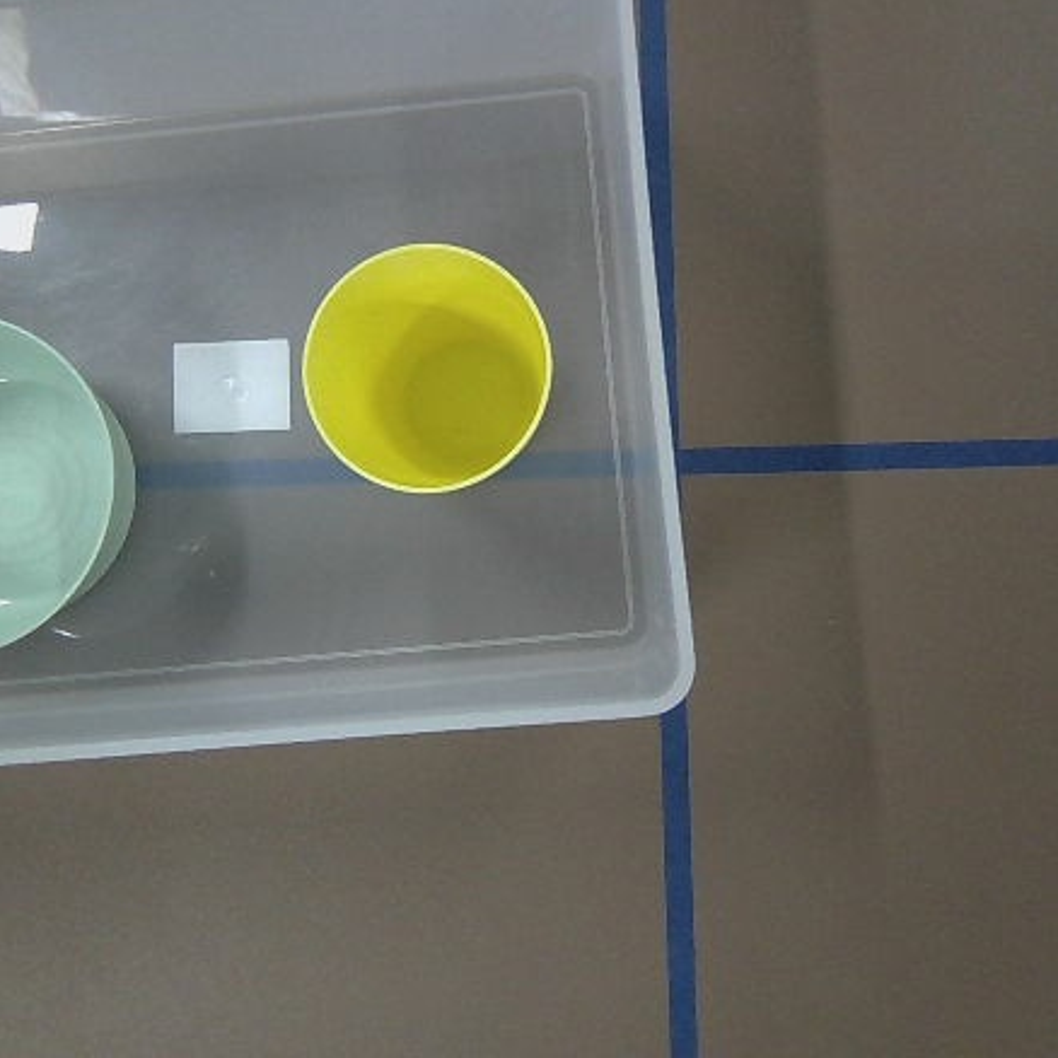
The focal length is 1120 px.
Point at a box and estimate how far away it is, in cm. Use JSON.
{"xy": [129, 153], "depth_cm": 43.5}
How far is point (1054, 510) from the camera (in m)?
0.412
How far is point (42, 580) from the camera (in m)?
0.424
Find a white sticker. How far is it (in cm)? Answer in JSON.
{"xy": [230, 382], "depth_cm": 42.9}
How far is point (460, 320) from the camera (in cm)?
40.6
